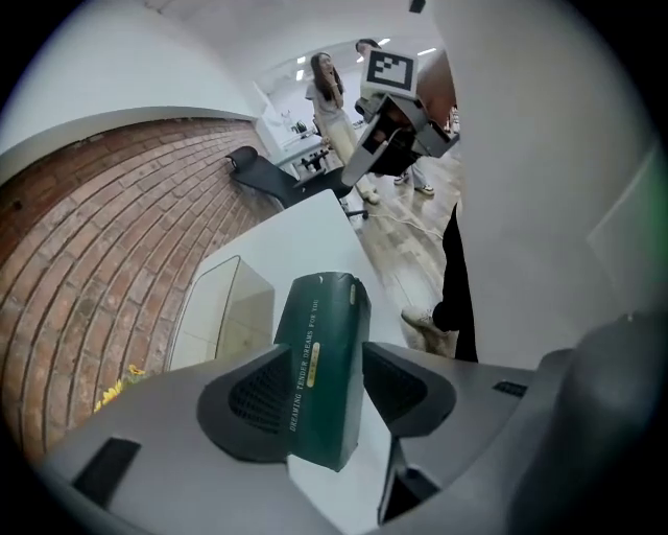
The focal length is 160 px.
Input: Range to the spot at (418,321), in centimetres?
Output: 74.3 cm
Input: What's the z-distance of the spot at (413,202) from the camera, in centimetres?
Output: 139.9 cm
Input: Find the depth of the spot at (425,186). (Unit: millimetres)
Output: 1365 mm
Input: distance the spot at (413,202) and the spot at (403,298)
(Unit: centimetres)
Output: 103.8 cm
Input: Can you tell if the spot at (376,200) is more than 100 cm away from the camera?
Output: yes
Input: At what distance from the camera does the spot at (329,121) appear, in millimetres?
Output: 1165 mm
